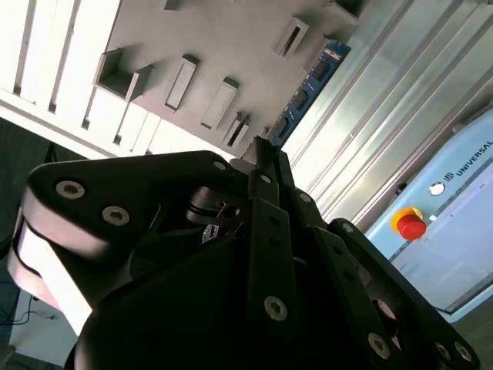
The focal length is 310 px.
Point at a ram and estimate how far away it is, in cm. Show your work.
Location: (308, 85)
Edges: (273, 143), (340, 42)
Apparent span = √((340 - 273)² + (143 - 42)²) = 121 px
Real span ≈ 5.9 cm
Depth = focal length · real span / apparent span = 310 · 5.9 / 121 = 15.1 cm
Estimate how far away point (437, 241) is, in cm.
38.5
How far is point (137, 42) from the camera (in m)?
0.307
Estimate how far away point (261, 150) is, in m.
0.151
